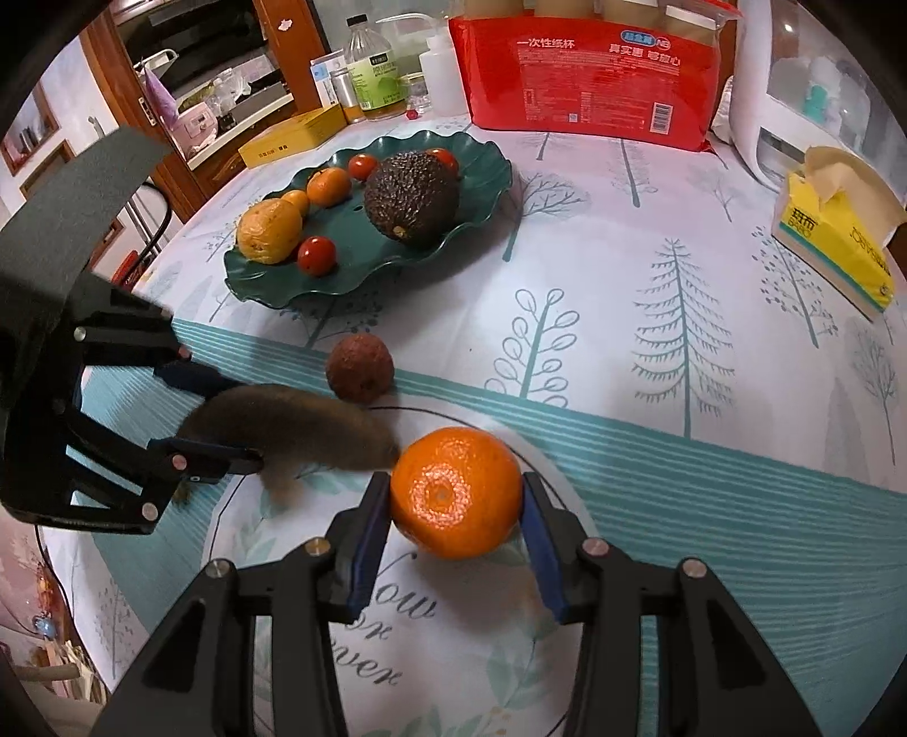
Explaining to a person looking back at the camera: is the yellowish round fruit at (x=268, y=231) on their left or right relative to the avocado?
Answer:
right
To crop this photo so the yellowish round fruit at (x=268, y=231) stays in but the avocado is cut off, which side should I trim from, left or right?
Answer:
right
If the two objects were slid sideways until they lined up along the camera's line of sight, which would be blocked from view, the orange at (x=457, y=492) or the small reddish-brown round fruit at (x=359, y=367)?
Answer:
the small reddish-brown round fruit
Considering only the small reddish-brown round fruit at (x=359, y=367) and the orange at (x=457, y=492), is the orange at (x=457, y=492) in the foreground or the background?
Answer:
the foreground
